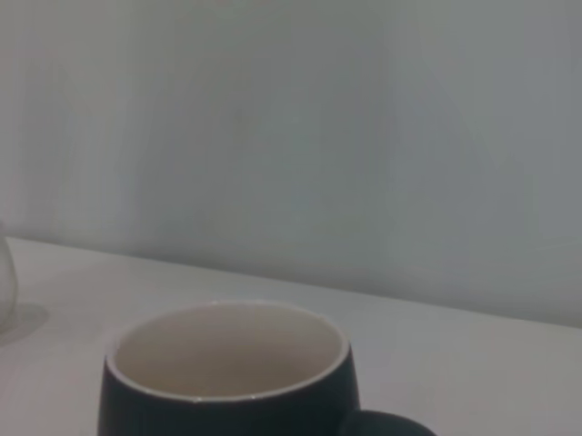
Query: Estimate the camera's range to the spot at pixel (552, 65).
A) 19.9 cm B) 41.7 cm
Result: B)
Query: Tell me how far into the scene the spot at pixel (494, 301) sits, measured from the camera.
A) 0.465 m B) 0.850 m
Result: A)
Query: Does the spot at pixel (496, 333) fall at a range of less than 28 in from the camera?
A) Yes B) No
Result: A)
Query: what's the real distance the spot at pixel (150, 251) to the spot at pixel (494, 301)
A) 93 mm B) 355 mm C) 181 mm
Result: B)
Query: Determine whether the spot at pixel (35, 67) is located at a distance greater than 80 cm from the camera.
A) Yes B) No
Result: B)
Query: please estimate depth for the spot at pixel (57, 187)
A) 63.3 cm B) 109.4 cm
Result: A)
